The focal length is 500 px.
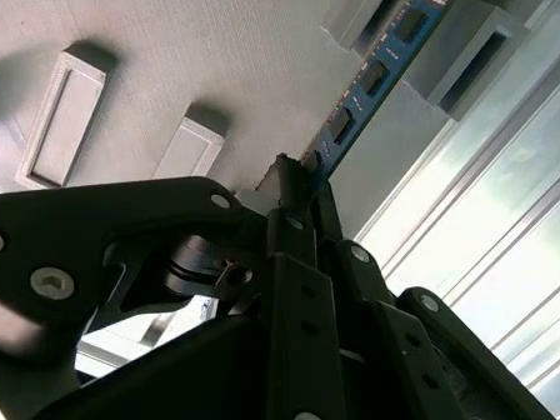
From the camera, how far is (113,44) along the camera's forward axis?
178 millimetres

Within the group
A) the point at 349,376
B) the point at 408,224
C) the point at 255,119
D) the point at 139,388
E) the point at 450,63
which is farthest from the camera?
the point at 408,224

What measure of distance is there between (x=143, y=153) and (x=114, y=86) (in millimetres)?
28

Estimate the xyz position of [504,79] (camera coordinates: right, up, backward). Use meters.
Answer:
(0.086, 0.050, -0.194)

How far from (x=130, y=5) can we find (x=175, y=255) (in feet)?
0.347

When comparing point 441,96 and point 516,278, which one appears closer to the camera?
point 441,96

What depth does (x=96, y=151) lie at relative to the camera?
0.197 meters

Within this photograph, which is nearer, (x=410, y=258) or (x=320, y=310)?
(x=320, y=310)

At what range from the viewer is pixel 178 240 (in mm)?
107

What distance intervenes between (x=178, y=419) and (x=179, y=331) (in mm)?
197

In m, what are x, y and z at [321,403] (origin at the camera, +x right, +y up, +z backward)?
(0.006, -0.028, -0.071)

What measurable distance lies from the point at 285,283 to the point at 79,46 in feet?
0.434

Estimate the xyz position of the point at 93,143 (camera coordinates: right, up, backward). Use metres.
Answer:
(-0.075, 0.027, -0.195)

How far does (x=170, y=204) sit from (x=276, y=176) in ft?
0.181

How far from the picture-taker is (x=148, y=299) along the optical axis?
0.355 feet

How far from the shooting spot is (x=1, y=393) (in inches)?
2.57

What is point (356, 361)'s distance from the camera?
95mm

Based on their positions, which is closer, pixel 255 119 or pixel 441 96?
pixel 441 96

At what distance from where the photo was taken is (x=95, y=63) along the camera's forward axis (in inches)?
6.79

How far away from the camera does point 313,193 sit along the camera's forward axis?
0.149 metres

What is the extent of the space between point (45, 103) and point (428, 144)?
14.6 cm

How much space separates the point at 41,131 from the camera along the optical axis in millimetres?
181

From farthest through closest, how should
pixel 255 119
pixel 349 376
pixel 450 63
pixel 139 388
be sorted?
pixel 255 119 → pixel 450 63 → pixel 349 376 → pixel 139 388
